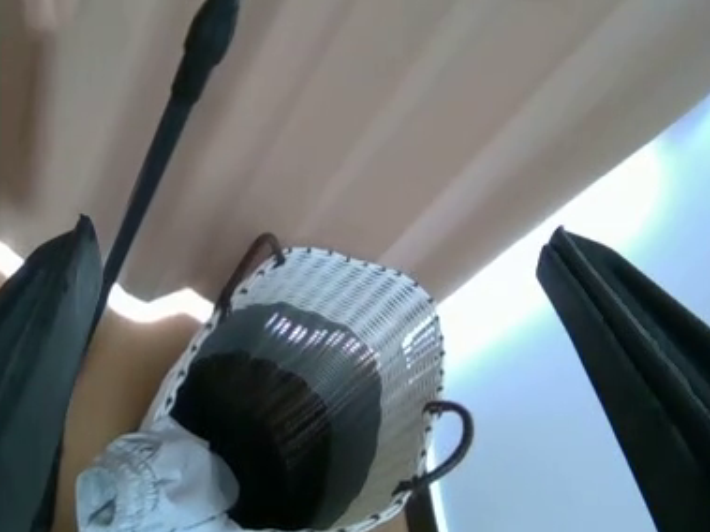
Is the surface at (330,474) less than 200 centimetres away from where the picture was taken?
Yes.
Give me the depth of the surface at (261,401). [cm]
113.2 centimetres.
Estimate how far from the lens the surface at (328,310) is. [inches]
39.4 inches.
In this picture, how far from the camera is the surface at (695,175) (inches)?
36.9 inches.
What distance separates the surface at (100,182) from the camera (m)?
0.958 metres.
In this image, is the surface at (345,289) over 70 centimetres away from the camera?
Yes.
